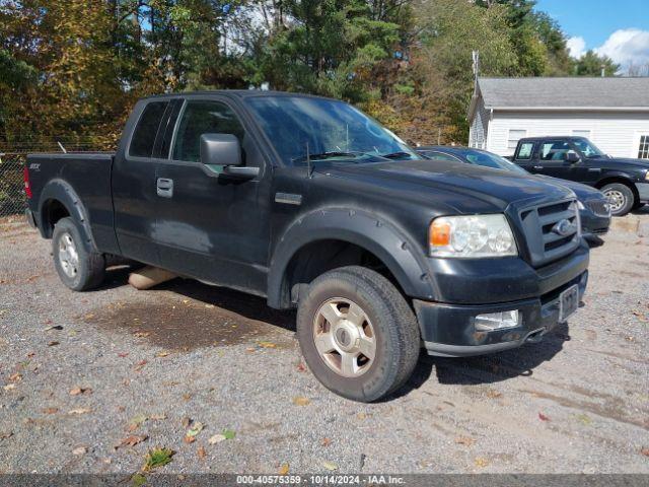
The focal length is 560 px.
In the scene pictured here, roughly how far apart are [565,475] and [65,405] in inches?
118

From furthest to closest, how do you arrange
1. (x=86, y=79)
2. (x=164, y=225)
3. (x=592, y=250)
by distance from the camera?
(x=86, y=79) → (x=592, y=250) → (x=164, y=225)

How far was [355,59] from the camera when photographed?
83.8 ft

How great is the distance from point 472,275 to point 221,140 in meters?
1.88

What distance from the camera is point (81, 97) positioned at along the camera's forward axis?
44.5 feet

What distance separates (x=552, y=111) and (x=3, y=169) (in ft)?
67.0

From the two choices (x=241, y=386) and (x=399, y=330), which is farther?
(x=241, y=386)

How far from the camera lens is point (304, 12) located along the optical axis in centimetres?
2459

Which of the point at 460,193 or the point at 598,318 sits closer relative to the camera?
the point at 460,193

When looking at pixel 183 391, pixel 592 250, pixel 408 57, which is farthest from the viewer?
pixel 408 57

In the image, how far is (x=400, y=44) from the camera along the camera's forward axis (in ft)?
138

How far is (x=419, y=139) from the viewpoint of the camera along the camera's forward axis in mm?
33219

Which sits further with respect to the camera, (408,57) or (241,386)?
(408,57)

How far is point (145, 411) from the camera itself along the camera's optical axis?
3510 millimetres

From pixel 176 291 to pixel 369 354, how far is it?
11.2 feet

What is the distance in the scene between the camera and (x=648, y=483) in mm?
2803

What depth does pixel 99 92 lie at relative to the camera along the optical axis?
14586mm

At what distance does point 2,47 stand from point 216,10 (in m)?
10.7

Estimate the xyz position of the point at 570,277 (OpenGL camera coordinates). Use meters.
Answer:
(1.58, -0.22, -3.60)

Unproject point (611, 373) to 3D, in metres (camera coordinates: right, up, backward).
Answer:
(2.08, -0.94, -4.06)

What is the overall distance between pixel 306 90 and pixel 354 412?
20.9 metres

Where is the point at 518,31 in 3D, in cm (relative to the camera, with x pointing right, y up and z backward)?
(1774, 1931, -5116)

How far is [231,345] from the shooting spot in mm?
4609
